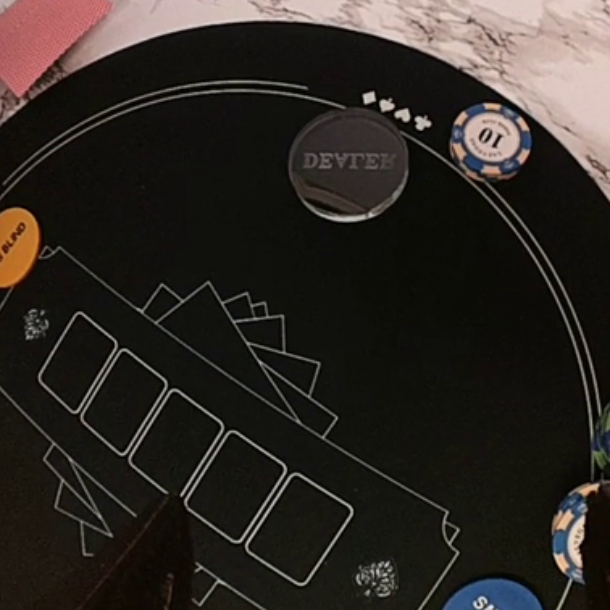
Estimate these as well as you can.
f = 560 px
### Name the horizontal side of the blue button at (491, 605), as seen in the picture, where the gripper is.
left

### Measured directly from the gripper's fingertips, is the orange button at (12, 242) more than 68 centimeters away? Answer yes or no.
No

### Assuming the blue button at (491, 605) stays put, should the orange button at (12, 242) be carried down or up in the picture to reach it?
down

